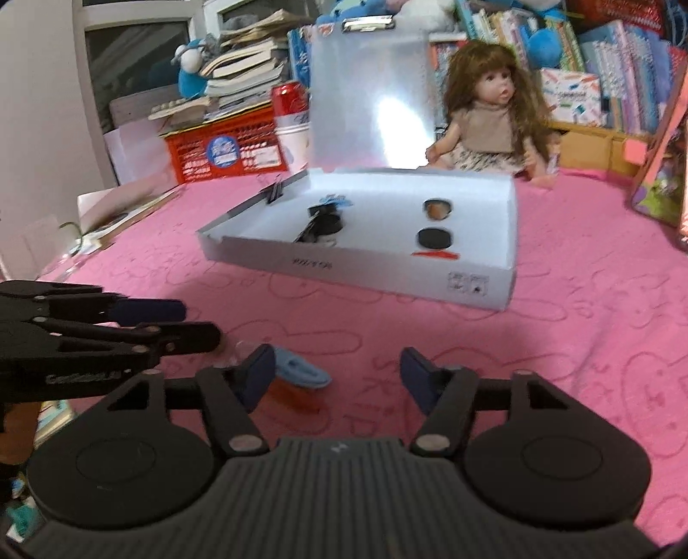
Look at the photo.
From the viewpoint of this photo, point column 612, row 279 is 20.2 cm away.
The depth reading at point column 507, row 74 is 36.3 cm.
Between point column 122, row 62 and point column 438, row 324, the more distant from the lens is point column 122, row 62.
